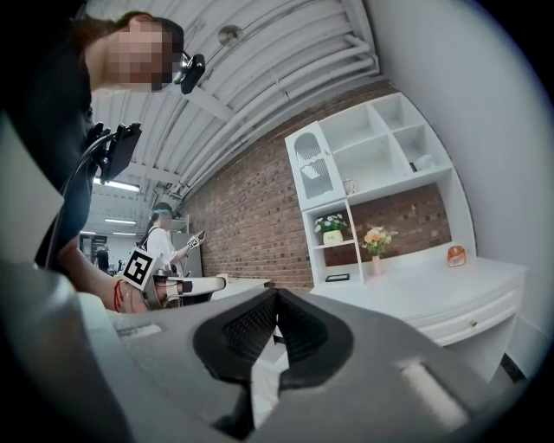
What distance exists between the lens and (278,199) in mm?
1362

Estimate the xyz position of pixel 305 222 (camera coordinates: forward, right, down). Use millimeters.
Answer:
(847, 174, 2)

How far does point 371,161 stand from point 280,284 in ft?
4.478

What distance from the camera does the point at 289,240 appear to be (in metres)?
1.249

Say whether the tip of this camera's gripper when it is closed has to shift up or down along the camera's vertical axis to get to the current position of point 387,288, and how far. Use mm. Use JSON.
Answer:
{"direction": "down", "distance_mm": 258}

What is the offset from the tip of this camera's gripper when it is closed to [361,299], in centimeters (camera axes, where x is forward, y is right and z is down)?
(35.3, 36.4, 28.2)

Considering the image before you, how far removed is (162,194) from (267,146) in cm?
279.7

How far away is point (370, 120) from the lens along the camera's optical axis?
727mm

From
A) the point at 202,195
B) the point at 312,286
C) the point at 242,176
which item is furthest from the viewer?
the point at 202,195

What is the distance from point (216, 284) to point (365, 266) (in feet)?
3.108

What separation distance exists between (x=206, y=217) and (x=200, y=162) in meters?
0.985

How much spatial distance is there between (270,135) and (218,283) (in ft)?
6.036

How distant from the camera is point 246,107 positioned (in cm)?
116.8

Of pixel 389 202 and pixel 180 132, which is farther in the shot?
pixel 180 132

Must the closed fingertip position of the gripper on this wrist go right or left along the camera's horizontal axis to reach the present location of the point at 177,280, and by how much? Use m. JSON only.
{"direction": "left", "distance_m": 0.179}

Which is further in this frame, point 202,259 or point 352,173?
point 202,259

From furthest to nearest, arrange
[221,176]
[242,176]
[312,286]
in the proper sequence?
[221,176] → [242,176] → [312,286]

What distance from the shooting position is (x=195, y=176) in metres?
2.093

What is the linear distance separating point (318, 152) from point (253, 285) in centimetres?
122.7

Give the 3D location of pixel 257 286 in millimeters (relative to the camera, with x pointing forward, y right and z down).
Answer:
(1118, -195, 592)

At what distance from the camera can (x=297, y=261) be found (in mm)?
1183

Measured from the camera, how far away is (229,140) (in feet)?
5.094

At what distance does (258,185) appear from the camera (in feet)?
5.051

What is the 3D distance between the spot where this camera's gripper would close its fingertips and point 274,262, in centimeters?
126.2

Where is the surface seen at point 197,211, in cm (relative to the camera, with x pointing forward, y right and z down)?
(240.4, -165.1, -22.4)

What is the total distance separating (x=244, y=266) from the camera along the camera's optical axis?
1539mm

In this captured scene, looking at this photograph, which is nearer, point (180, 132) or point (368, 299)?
point (368, 299)
